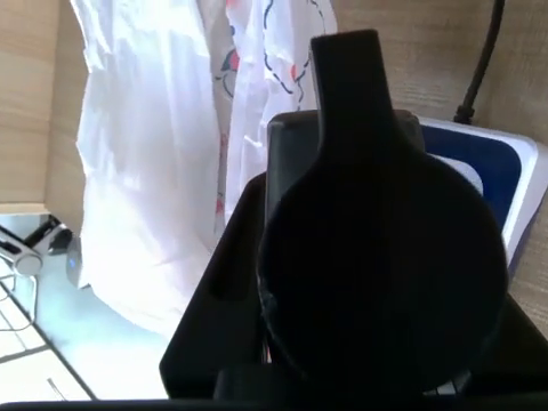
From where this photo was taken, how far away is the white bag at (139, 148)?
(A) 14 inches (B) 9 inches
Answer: A
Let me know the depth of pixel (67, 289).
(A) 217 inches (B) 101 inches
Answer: B
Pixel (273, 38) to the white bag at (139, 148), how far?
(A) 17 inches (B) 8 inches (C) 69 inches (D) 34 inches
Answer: B
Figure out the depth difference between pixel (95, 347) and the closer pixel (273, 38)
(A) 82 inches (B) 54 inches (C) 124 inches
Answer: A
